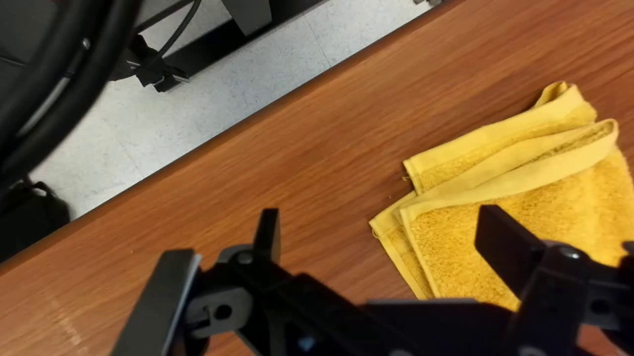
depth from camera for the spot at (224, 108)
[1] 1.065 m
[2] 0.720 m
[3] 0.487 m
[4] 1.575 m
[1]
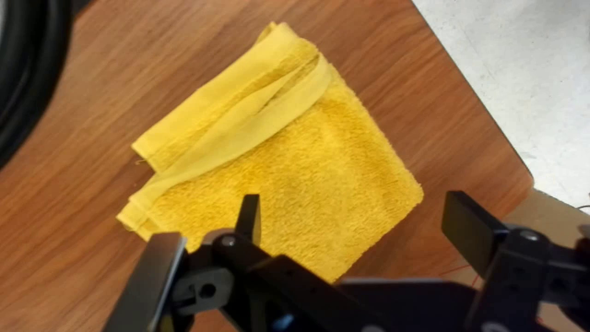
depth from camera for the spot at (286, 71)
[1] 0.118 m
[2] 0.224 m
[2]
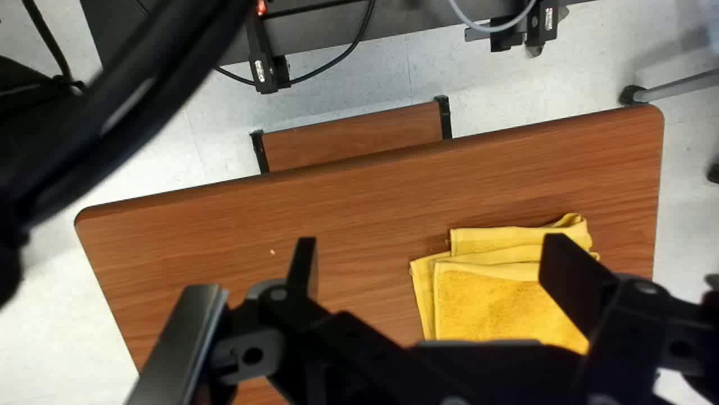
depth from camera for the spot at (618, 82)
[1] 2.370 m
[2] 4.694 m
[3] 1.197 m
[3]
